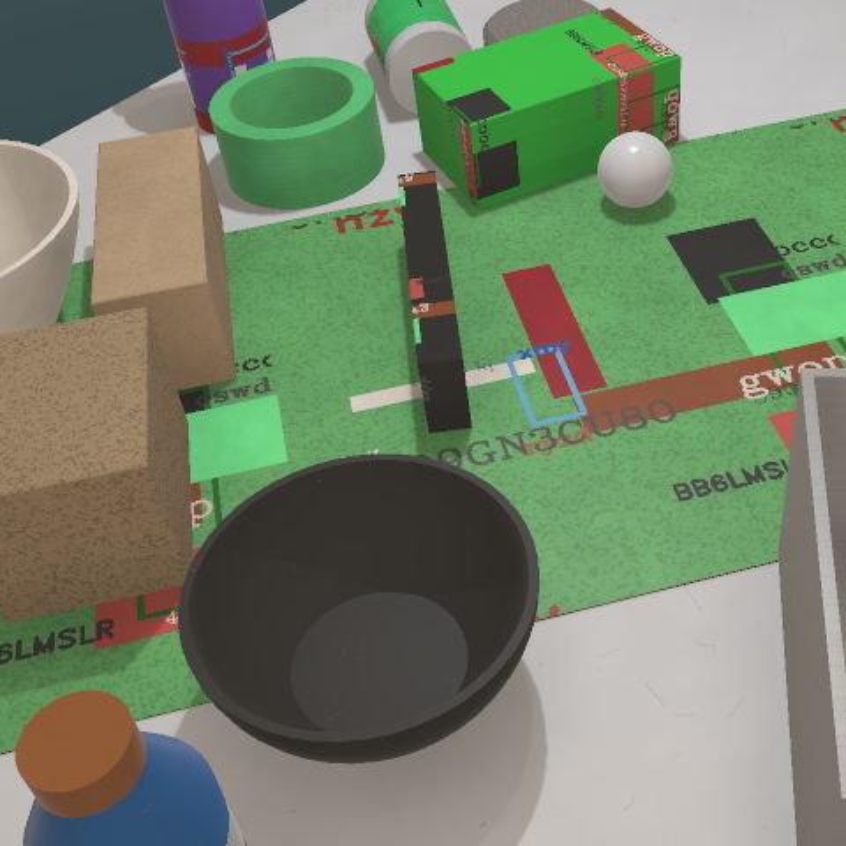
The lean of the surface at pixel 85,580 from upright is 0°.
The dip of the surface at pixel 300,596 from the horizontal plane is 48°.
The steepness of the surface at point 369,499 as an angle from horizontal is 68°.
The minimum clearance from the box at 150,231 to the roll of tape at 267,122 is 21 mm.
